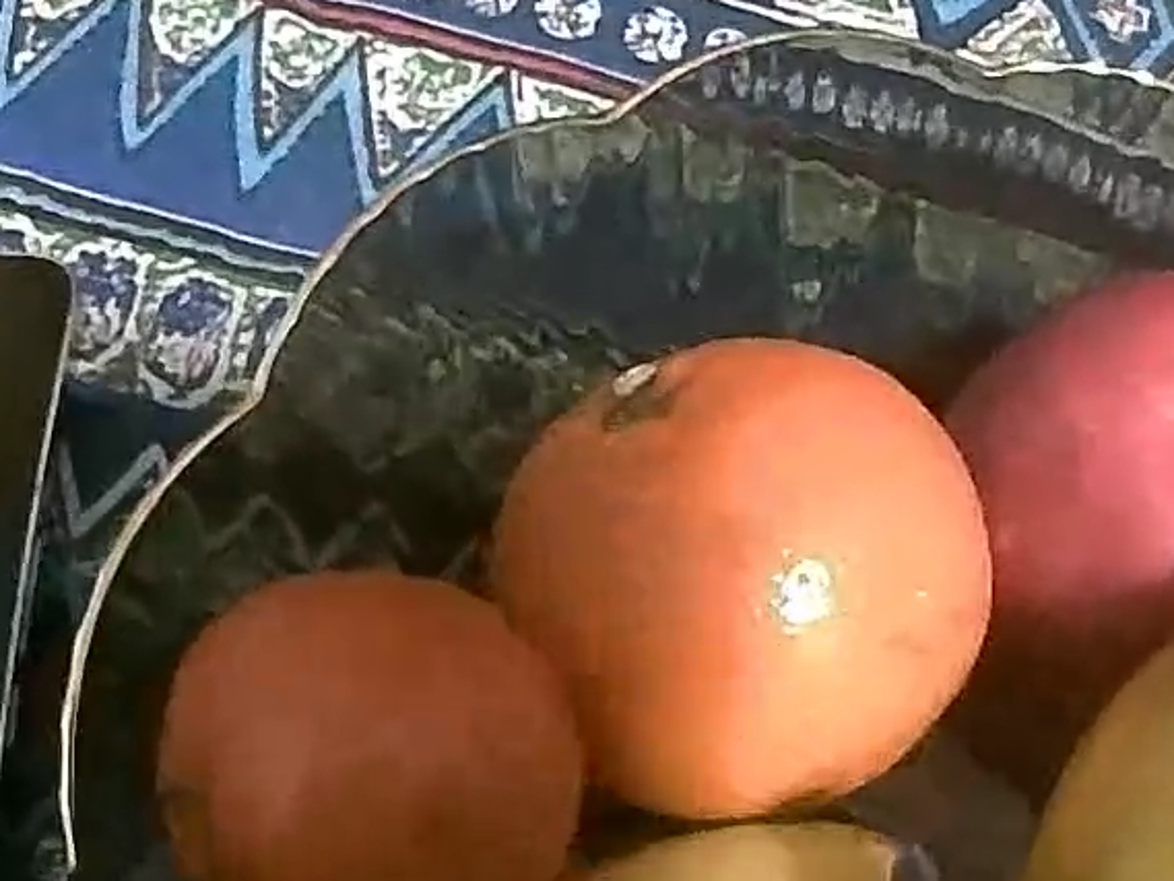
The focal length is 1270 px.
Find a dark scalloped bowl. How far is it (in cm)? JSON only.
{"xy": [743, 161], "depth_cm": 21.3}
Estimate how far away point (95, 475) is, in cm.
19.1
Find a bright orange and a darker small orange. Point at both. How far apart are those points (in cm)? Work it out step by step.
Bright orange: pixel (743, 574), depth: about 13.9 cm
Darker small orange: pixel (372, 770), depth: about 12.1 cm
Offset across the image: about 4.3 cm
Depth offset = 13.9 - 12.1 = 1.8 cm
Total distance = sqrt(offset across the image^2 + depth offset^2) = sqrt(4.3^2 + 1.8^2) = 4.7 cm
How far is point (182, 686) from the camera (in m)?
0.13
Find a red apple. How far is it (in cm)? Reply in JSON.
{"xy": [1156, 430], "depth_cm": 14.7}
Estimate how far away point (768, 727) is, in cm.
14.0
